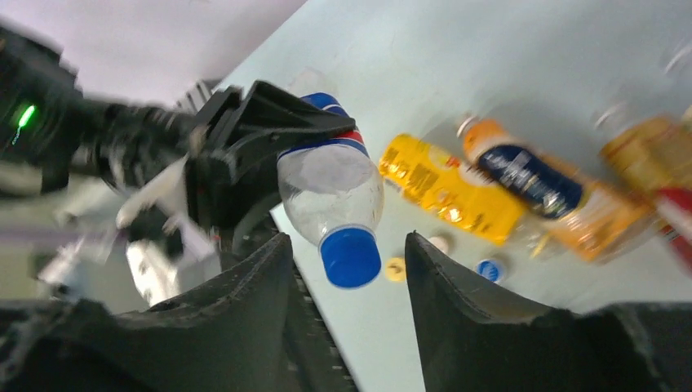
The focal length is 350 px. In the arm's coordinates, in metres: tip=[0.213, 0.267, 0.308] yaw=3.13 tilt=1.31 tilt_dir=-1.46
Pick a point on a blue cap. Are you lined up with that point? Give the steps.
Blue cap: at (350, 256)
Where the gripper would land if lowered vertically: (375, 256)
Error right in the image ≈ -0.012 m
Error up in the image ≈ 0.000 m
Image right, in the arm's axes = (cos(yaw), sin(yaw)) = (cos(3.13), sin(3.13)) = (-1.000, 0.012)
Image up, in the arm's axes = (-sin(yaw), cos(yaw)) = (-0.012, -1.000)
Move = error right × image right + error up × image up = -0.012 × (-1.000, 0.012) + 0.000 × (-0.012, -1.000) = (0.012, 0.000) m
Goal = tip + move = (0.213, 0.267) + (0.012, 0.000) = (0.225, 0.267) m
Distance to move = √(0.012² + 0.000²) = 0.012 m
Lined up (within 0.02 m)? 0.012 < 0.02, so yes
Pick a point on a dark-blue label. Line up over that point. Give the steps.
Dark-blue label: at (530, 180)
Where the gripper would land if lowered vertically: (375, 256)
Error right in the image ≈ 0.097 m
Error up in the image ≈ 0.112 m
Image right, in the arm's axes = (cos(yaw), sin(yaw)) = (cos(3.13), sin(3.13)) = (-1.000, 0.012)
Image up, in the arm's axes = (-sin(yaw), cos(yaw)) = (-0.012, -1.000)
Move = error right × image right + error up × image up = 0.097 × (-1.000, 0.012) + 0.112 × (-0.012, -1.000) = (-0.098, -0.111) m
Goal = tip + move = (0.213, 0.267) + (-0.098, -0.111) = (0.115, 0.156) m
Distance to move = √((-0.098)² + (-0.111)²) = 0.148 m
Lined up before the move (within 0.02 m)? 0.148 ≥ 0.02, so no
